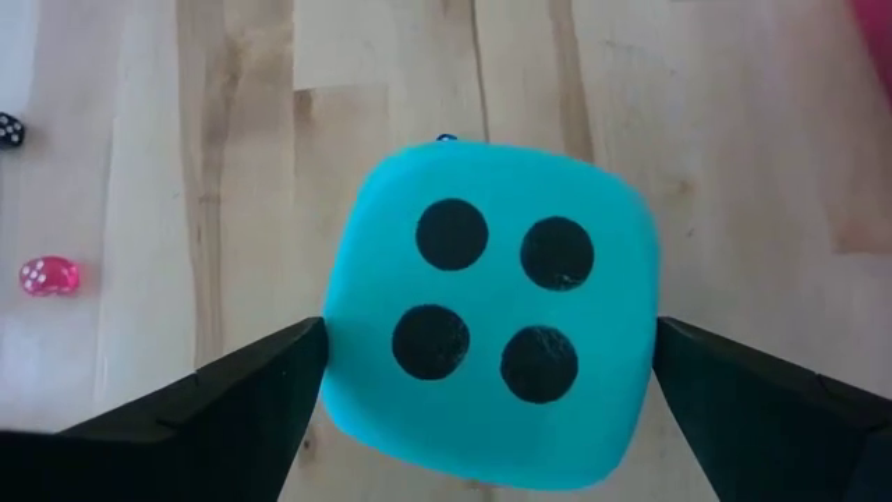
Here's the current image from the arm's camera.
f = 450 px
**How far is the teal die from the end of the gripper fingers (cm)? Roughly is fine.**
1 cm

